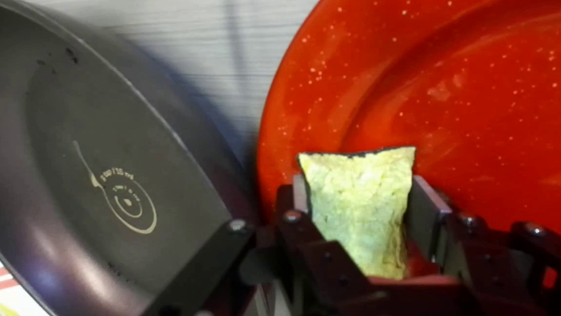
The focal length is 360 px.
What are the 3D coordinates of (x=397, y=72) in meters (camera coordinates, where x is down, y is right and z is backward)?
(-0.034, 0.047, -0.141)

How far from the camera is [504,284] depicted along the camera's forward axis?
8.7 cm

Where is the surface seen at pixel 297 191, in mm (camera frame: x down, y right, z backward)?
(14, 7, -149)

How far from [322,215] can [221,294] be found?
70mm

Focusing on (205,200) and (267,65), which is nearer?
(267,65)

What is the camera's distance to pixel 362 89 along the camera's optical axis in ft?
0.477

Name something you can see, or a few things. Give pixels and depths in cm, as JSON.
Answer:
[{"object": "sponge", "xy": [362, 220], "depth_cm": 15.3}, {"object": "round red plate", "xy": [464, 94], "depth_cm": 14.0}]

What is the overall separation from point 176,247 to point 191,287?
216 mm

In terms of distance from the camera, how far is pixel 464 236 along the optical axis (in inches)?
4.45

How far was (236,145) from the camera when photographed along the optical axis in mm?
212

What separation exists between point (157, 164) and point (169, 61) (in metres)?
0.082

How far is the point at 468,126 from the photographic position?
146mm

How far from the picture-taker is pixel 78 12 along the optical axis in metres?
0.220

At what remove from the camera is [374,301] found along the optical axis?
3.13 inches

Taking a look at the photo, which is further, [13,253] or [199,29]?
[13,253]

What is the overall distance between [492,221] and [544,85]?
0.063m

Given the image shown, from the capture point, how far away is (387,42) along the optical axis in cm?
13.2

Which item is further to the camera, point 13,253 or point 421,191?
point 13,253
